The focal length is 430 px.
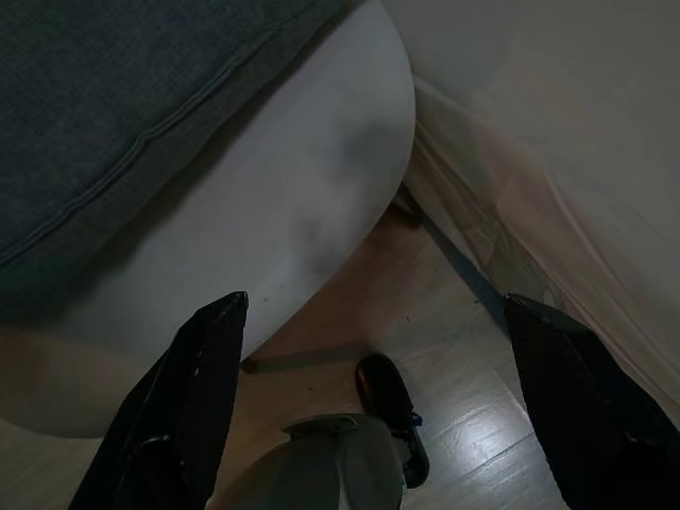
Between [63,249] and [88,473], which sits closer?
[88,473]

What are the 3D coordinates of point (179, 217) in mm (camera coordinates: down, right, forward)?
(-22, -110, 294)

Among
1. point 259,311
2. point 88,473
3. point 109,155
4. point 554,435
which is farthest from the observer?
point 259,311

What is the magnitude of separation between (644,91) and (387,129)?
14.0 cm

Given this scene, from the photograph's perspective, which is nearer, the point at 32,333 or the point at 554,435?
the point at 554,435

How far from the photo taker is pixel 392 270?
2.316ft

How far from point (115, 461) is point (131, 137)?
7.25 inches

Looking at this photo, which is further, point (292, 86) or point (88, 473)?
point (292, 86)

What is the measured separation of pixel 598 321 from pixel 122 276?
29.4 centimetres

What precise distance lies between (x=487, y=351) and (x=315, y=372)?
0.27m

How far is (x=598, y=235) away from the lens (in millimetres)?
212

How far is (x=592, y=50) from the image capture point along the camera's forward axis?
23.3cm

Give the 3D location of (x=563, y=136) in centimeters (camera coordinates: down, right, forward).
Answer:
(-5.9, 11.8, 22.6)

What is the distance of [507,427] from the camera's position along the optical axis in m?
0.64

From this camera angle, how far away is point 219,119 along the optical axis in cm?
26.5

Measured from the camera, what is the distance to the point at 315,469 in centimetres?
26.0

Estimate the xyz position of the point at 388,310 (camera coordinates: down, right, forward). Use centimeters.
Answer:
(9.8, 7.7, 68.6)

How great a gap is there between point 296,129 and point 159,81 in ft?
0.32

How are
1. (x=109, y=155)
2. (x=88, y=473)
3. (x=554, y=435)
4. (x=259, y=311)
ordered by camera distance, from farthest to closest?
(x=259, y=311), (x=109, y=155), (x=554, y=435), (x=88, y=473)

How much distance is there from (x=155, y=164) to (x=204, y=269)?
78 mm

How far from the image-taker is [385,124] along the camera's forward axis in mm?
283

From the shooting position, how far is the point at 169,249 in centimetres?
29.5

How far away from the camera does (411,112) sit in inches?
11.38
